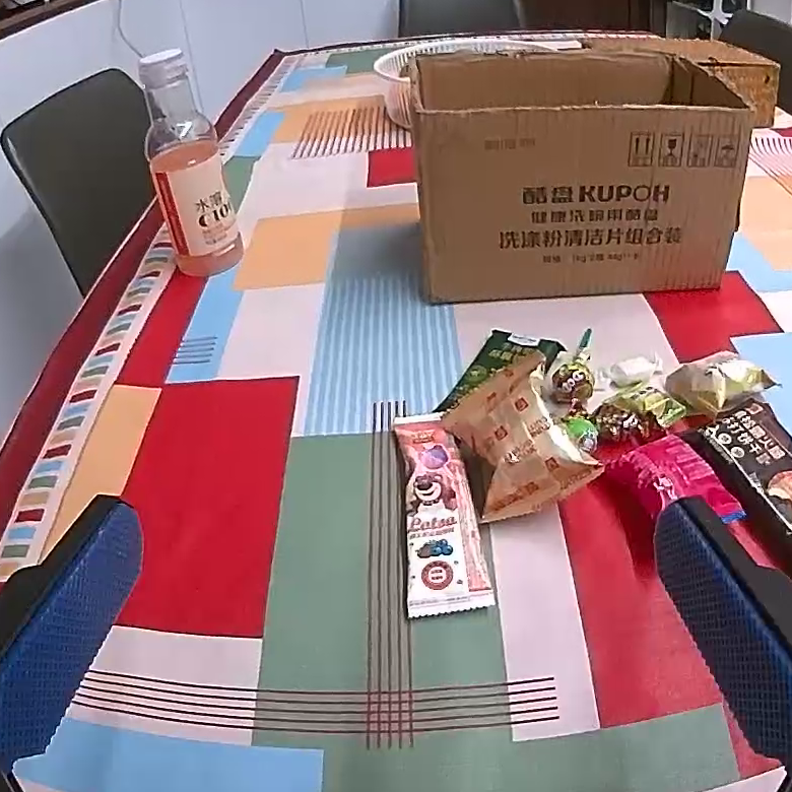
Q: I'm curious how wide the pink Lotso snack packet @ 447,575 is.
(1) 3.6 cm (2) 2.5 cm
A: (1) 3.6 cm
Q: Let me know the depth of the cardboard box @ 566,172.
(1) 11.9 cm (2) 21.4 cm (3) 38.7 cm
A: (3) 38.7 cm
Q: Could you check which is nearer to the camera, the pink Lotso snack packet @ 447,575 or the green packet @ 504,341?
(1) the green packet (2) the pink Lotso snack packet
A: (2) the pink Lotso snack packet
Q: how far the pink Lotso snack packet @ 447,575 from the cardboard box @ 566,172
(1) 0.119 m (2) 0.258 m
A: (2) 0.258 m
